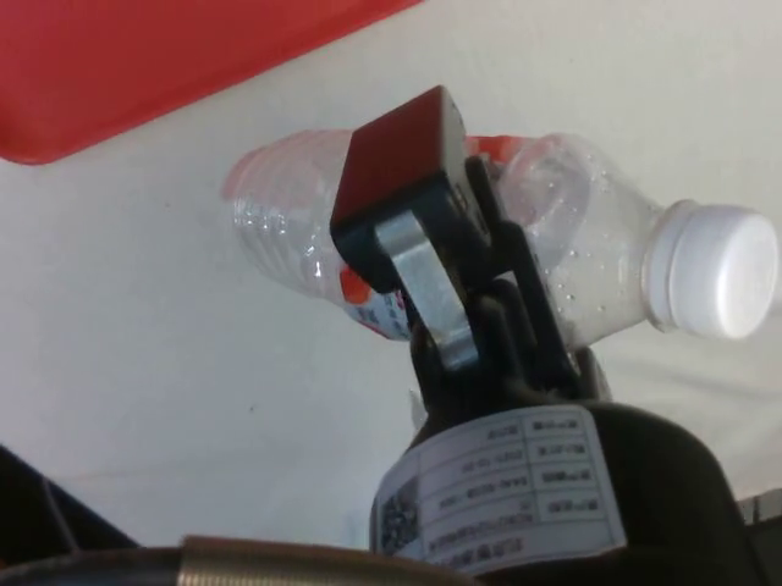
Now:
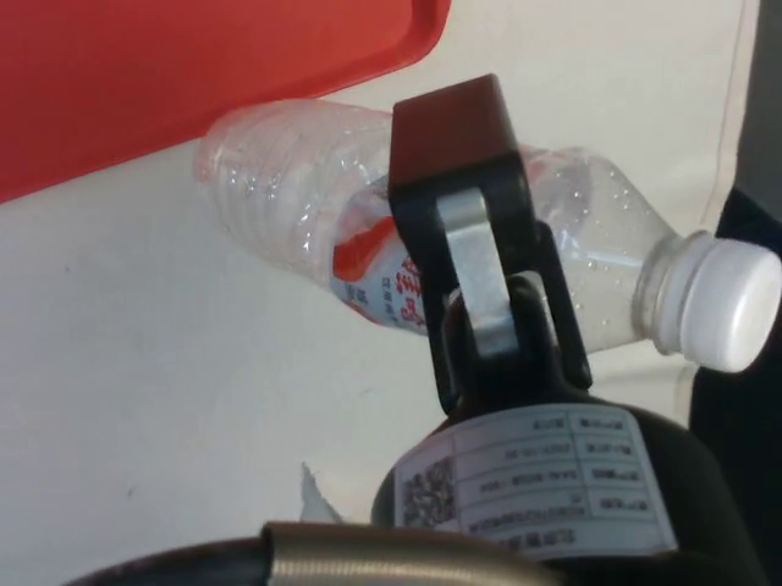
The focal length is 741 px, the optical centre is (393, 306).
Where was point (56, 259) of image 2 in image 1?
[158, 205]
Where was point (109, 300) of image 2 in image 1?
[211, 243]
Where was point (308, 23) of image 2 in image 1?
out of view
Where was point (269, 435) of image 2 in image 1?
[376, 371]
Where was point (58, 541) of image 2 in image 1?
[192, 458]
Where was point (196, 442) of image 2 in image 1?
[306, 375]
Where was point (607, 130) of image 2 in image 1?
[737, 41]
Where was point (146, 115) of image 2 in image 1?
[222, 61]
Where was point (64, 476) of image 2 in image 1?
[191, 402]
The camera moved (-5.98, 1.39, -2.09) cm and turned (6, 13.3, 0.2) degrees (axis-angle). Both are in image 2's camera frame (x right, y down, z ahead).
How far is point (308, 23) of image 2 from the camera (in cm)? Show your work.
Match in image 1: out of view, so can't triangulate
Depth ~ 45.4 cm
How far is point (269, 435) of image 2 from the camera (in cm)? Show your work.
Match in image 1: (376, 371)
Lens distortion: small
With the camera's turn undone = (376, 371) rotated by (-6, -13.3, -0.2) degrees = (198, 454)
Shift in x = 198 - 269 = -71 px
Pixels from centre = 198 - 393 = -195 px
Depth = (focal length * move right - pixels from centre * move ahead) / shift = (741 * (-5.98) - (-195) * (-2.09)) / (-71) = (-4431.18 - 407.55) / (-71) = -4838.73 / (-71) = 68.2 cm
